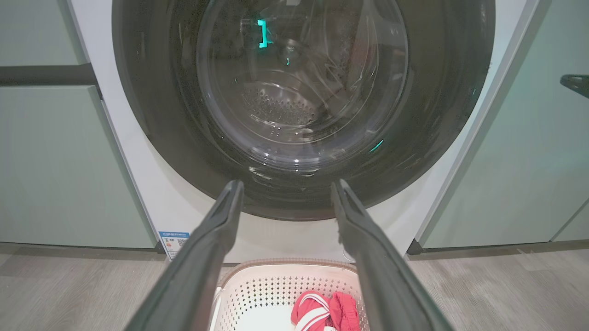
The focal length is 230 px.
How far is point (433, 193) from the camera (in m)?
0.463
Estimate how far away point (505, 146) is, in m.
0.412
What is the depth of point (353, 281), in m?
0.451
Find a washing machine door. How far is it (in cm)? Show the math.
Position in the image: (437, 114)
Edge pixels: (132, 110), (471, 110)
Size in the image = 471 - 132 = 339 px
True size: about 47.7 cm
Distance from the camera = focal length * true size / size in the image = 230 * 47.7 / 339 = 32.4 cm
